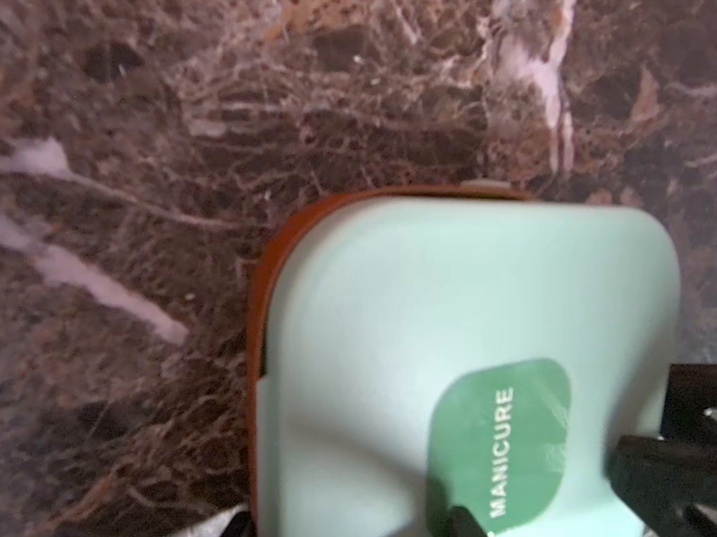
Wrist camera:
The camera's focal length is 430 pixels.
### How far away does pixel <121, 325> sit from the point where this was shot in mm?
88

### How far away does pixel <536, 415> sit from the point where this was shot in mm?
95

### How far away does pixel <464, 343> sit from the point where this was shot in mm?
86

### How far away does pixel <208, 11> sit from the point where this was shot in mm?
88

